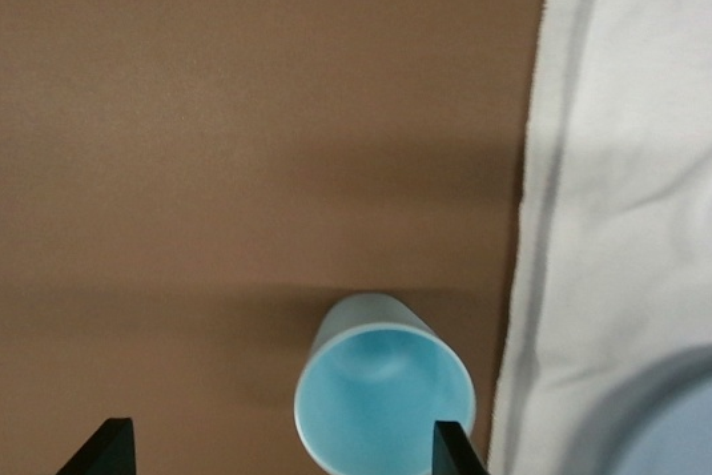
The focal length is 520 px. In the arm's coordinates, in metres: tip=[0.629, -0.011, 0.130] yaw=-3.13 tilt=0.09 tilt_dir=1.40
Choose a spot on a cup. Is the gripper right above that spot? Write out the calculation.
Cup: at (381, 377)
Spot straight below the gripper: (301, 323)
Offset right in the image: about 0.045 m
Offset up in the image: about -0.032 m
Image right, in the arm's axes = (cos(yaw), sin(yaw)) = (cos(-3.13), sin(-3.13)) = (-1.000, -0.012)
Image up, in the arm's axes = (-sin(yaw), cos(yaw)) = (0.012, -1.000)
Move = offset right * image right + offset up * image up = 0.045 * (-1.000, -0.012) + (-0.032) * (0.012, -1.000) = (-0.045, 0.031) m
New position = tip + move = (0.629, -0.011) + (-0.045, 0.031) = (0.584, 0.020) m
Distance to move = sqrt((-0.045)^2 + 0.031^2) = 0.055 m
Lined up (within 0.02 m)? 0.055 >= 0.02, so no
